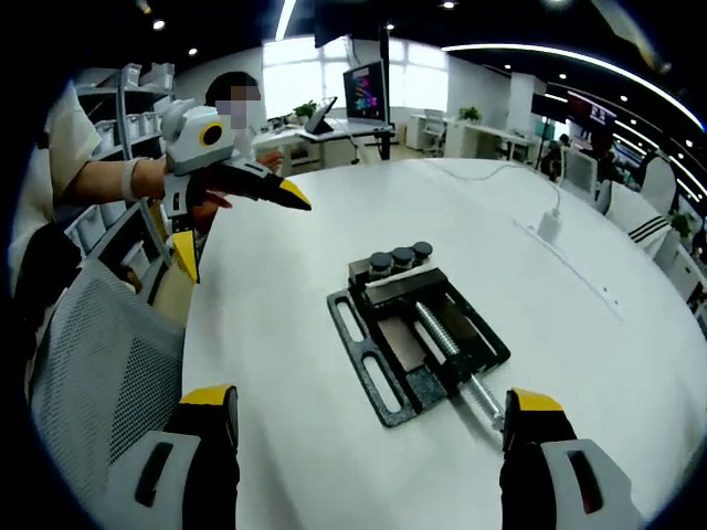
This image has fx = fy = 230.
> So which is further, the point at (460, 370) or the point at (242, 286)?
point at (242, 286)
> Which is nearer to us in this shot, the point at (554, 294) or the point at (315, 382)?
point at (315, 382)
> In terms of depth, which comes first from the camera: the point at (373, 292) or the point at (324, 435)?
point at (324, 435)
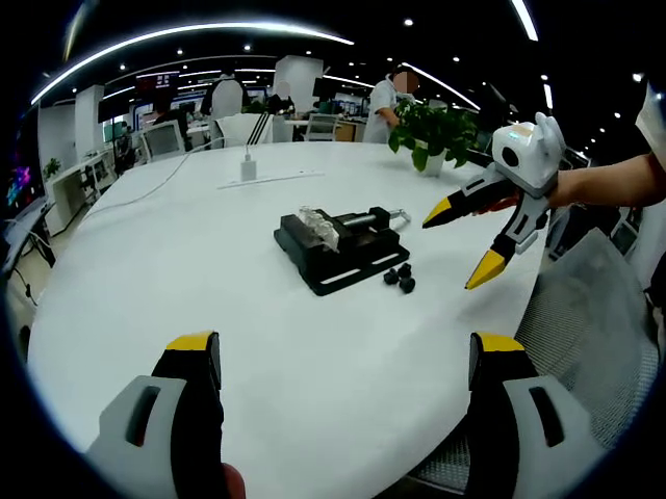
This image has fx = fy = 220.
> So which is further, the point at (396, 340) or the point at (174, 256)?
point at (174, 256)
> Which is nearer to us in this shot, the point at (307, 388) or the point at (434, 231)?
point at (307, 388)
> In terms of depth, which comes first from the camera: the point at (395, 280) or the point at (357, 389)?
point at (357, 389)
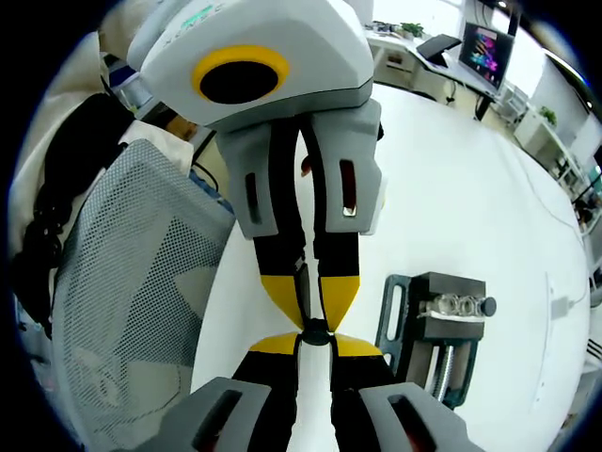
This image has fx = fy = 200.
> So which is further, the point at (145, 189) or the point at (210, 116)?
point at (145, 189)
> Which is nearer to us in this shot, the point at (411, 170) or the point at (251, 160)?
point at (251, 160)
> In terms of depth, which comes first from the camera: the point at (318, 313) or the point at (387, 199)?
point at (318, 313)
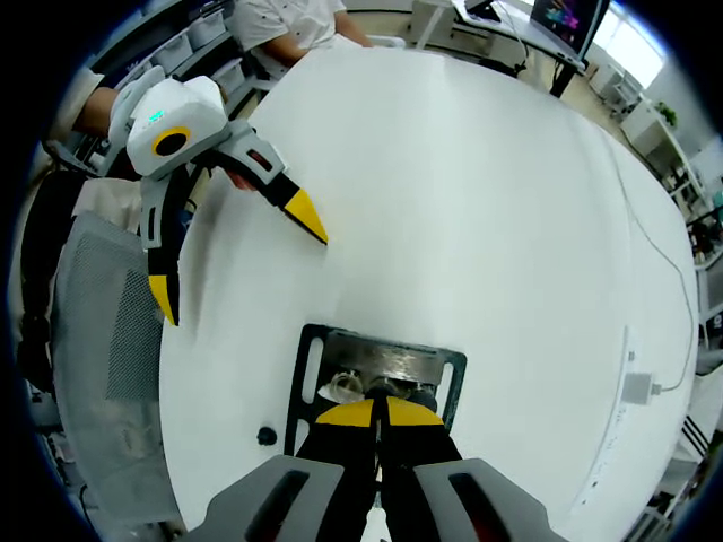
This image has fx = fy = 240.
> So which is further, the point at (515, 427) or the point at (340, 123)?
point at (340, 123)
> Which is nearer to us in this shot, the point at (367, 156) or the point at (273, 359)?
point at (273, 359)
> In terms of depth, which comes first from the camera: the point at (324, 92) or the point at (298, 418)?
point at (298, 418)
